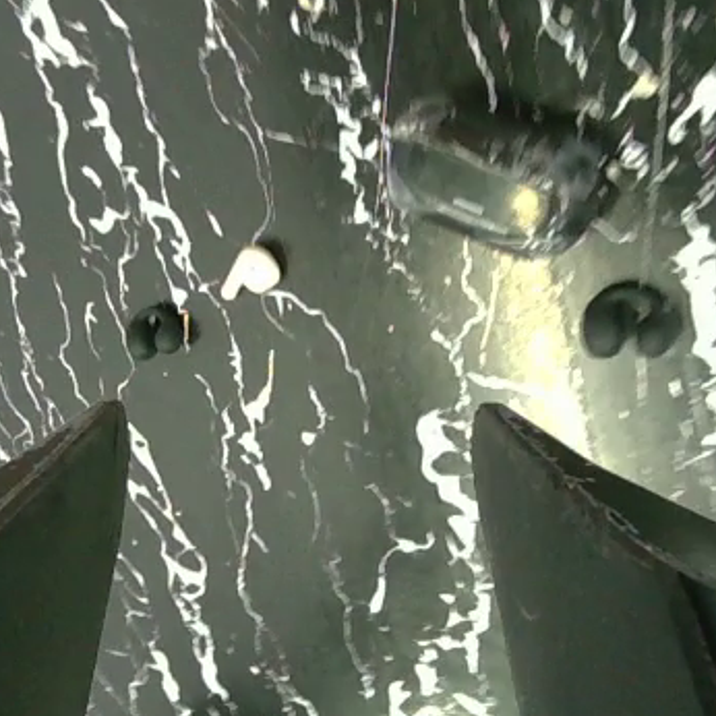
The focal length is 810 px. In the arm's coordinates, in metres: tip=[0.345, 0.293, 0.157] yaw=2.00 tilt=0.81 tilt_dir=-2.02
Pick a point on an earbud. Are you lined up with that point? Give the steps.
Earbud: pixel (630, 309)
Going straight down, the gripper lands at: (548, 273)
Offset right in the picture ≈ 0.027 m
Offset up in the picture ≈ -0.009 m
Picture right, in the arm's axes = (cos(yaw), sin(yaw)) = (cos(2.00), sin(2.00)) = (-0.416, 0.909)
Picture up, in the arm's axes = (-sin(yaw), cos(yaw)) = (-0.909, -0.416)
Move = offset right · picture right + offset up · picture up = 0.027 · (-0.416, 0.909) + (-0.009) · (-0.909, -0.416) = (-0.003, 0.028) m
New position = tip + move = (0.345, 0.293) + (-0.003, 0.028) = (0.342, 0.321) m
Distance to move = √((-0.003)² + 0.028²) = 0.028 m
Lined up (within 0.02 m)? 0.028 ≥ 0.02, so no
